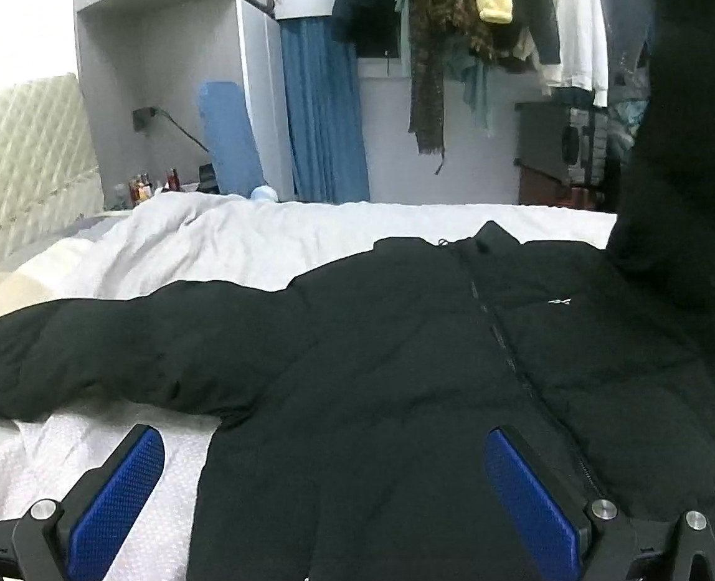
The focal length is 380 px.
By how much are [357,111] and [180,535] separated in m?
2.125

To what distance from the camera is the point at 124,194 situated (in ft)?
3.743

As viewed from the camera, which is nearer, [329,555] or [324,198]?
[329,555]

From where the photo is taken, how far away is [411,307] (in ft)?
1.443

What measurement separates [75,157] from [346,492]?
1.121 m

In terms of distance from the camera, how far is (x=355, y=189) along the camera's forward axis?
219.5 cm

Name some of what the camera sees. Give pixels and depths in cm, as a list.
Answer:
- black puffy zip-front jacket (426,395): 31.5 cm
- white quilted bed (21,470): 22.9 cm

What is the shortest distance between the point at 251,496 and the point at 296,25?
2.161m

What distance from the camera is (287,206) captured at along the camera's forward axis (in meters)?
0.916

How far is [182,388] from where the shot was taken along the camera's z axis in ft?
0.984

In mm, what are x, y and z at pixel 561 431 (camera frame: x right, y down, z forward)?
(167, 109, 264)

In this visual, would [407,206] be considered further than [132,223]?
Yes

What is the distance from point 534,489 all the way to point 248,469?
0.243m

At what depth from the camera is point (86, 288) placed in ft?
1.509

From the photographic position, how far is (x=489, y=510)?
20.7cm

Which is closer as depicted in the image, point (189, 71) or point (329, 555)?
point (329, 555)

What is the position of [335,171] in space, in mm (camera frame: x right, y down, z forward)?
(-116, -671, 2099)

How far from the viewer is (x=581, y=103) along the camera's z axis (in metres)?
1.494
